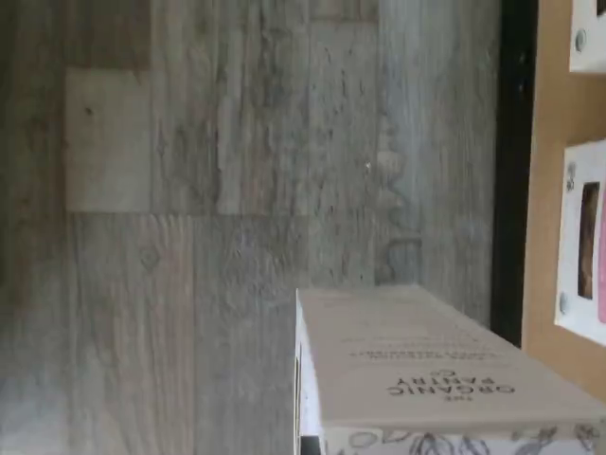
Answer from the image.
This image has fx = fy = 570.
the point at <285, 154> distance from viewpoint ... 44.6 cm
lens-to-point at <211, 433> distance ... 45.4 cm
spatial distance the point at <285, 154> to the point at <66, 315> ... 20.8 cm
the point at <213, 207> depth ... 44.4 cm
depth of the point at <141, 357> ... 44.7 cm
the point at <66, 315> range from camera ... 44.1 cm
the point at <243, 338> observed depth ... 45.1 cm
